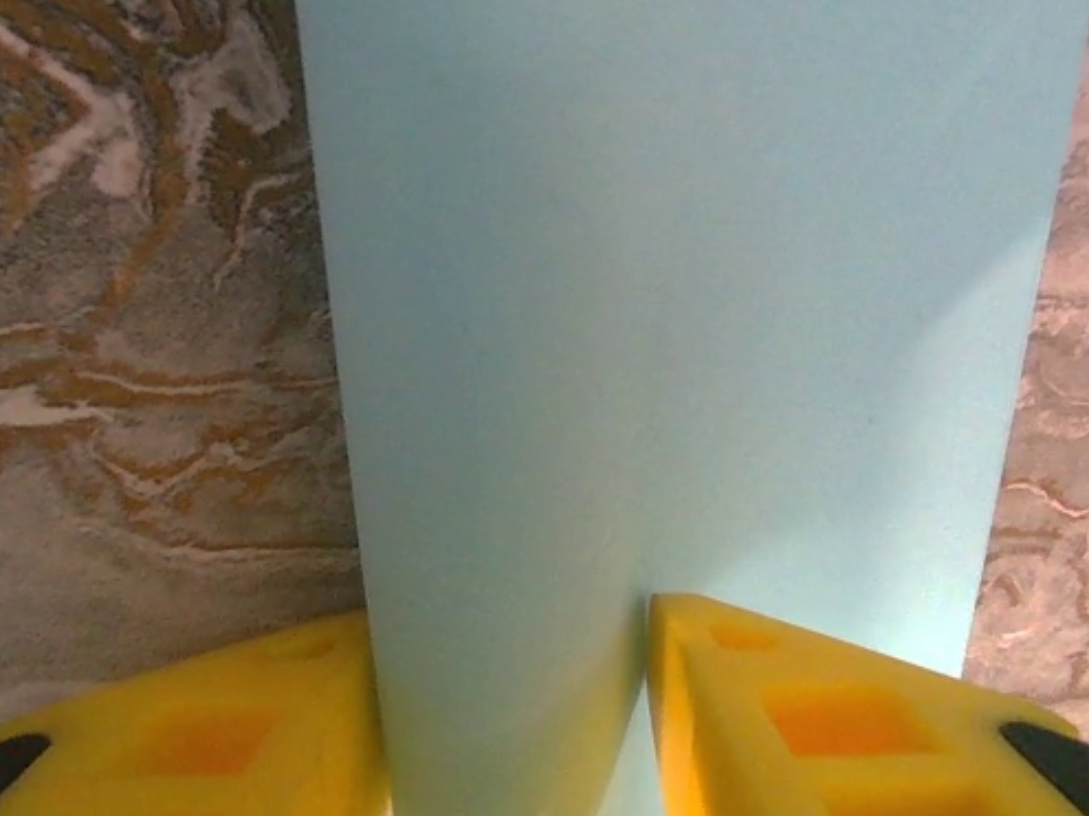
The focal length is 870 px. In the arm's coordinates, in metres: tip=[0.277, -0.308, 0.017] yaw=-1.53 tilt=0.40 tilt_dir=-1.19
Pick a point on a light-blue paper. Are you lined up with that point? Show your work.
Light-blue paper: pixel (694, 75)
Going straight down, the gripper lands at: (513, 642)
Gap right in the image ~ 0.018 m
Gap up in the image ~ 0.058 m
Image right, in the arm's axes = (cos(yaw), sin(yaw)) = (cos(-1.53), sin(-1.53)) = (0.041, -0.999)
Image up, in the arm's axes = (-sin(yaw), cos(yaw)) = (0.999, 0.041)
Move = gap right * image right + gap up * image up = 0.018 * (0.041, -0.999) + 0.058 * (0.999, 0.041) = (0.059, -0.016) m
Target = tip + move = (0.277, -0.308) + (0.059, -0.016) = (0.336, -0.324) m
Length of the move = sqrt(0.059**2 + (-0.016)**2) = 0.061 m
Lined up (within 0.02 m)? 0.061 >= 0.02, so no
